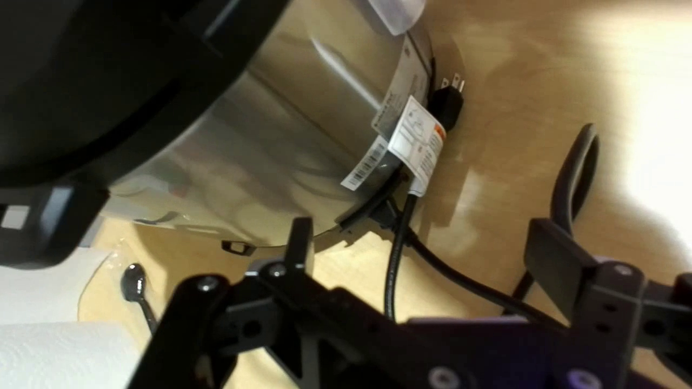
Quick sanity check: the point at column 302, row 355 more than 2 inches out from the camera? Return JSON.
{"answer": true}
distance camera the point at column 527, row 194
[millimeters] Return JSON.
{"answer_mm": 295}
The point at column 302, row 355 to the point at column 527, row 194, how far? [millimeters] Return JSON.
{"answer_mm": 247}
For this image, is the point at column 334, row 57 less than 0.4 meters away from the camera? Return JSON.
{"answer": true}
